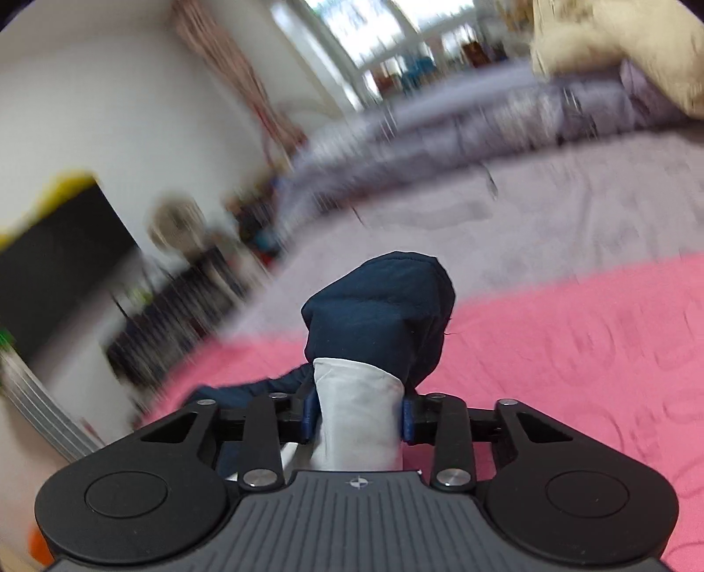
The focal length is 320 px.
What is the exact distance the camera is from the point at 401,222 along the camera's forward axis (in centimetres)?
66.2

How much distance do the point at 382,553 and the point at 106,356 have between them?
1584 millimetres

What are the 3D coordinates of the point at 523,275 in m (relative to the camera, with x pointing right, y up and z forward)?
(0.186, 0.031, 0.340)

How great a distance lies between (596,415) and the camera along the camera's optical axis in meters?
0.172

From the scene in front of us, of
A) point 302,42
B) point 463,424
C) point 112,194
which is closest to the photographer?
point 463,424

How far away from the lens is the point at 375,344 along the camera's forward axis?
11.5cm

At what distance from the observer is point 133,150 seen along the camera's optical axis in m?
1.485

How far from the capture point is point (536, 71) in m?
0.512

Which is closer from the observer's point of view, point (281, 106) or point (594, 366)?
point (594, 366)

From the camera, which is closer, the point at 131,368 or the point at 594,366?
the point at 594,366

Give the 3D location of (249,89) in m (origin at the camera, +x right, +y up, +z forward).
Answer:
(-0.801, 1.577, 1.975)

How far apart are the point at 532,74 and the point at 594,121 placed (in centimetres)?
18.1

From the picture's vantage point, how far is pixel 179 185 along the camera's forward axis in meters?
1.754

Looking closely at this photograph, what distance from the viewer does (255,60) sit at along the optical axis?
1904mm

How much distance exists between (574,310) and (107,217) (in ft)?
5.983

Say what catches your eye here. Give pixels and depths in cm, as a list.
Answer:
- pink blanket (572,352): 22.6 cm
- lilac bedsheet (550,211): 40.5 cm

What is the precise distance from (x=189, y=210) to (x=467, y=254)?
1.324 metres

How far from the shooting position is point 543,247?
0.356 meters
